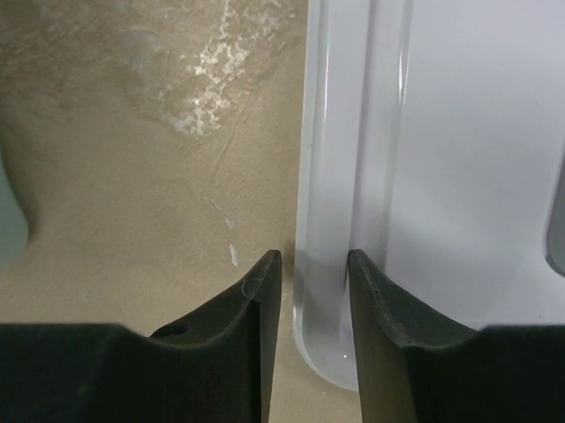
depth of the point at column 4, row 90
Use m.
Approx. 0.161 metres
Estimate how far from the lens the point at column 562, row 274 is. Use m.
Approx. 0.144 metres
If you measured from the camera, would the point at column 461, row 200 or the point at column 235, row 261 be closer?
The point at column 461, row 200
What is the depth value of the point at column 339, row 262? Use m.
Approx. 0.152 metres
distance from camera to the point at column 485, row 233? Use m.
Approx. 0.145 metres
camera to the point at column 431, row 264 distance pls
Use m.
Approx. 0.152 metres
